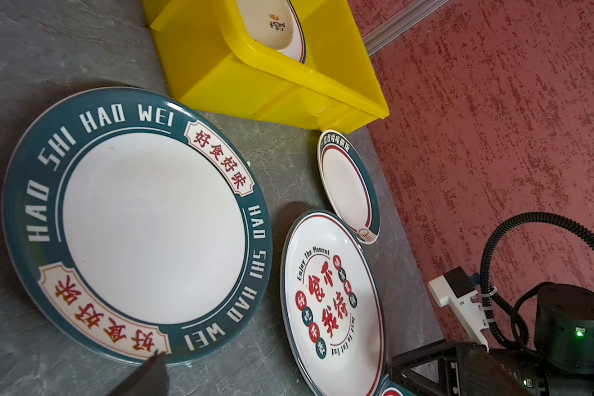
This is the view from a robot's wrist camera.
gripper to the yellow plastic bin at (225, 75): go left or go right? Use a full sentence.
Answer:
Horizontally, the yellow plastic bin at (225, 75) is offset from the gripper to the left.
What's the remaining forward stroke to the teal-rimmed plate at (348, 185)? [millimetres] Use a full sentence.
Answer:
Measured along the approach axis, the fingertips are short of the teal-rimmed plate at (348, 185) by 399mm.
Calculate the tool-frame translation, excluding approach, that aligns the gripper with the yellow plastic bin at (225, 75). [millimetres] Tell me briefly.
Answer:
Move 74mm to the left and 58mm up.
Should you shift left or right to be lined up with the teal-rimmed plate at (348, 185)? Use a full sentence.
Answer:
Measured against the claw, the teal-rimmed plate at (348, 185) lies right.
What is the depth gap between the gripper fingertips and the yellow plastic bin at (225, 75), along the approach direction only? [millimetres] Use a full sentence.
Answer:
Along where the gripper points, the separation between its tips and the yellow plastic bin at (225, 75) is 200mm.
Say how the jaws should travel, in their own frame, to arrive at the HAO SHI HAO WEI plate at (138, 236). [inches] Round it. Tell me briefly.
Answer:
It's 5in to the left, 1in down and 4in forward.
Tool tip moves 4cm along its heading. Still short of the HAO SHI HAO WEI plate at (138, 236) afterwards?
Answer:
Yes.
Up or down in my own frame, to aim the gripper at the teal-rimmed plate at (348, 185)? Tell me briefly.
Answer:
Shift down.
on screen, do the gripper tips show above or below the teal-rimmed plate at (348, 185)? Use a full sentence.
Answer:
The gripper tips appear below the teal-rimmed plate at (348, 185) in the image.
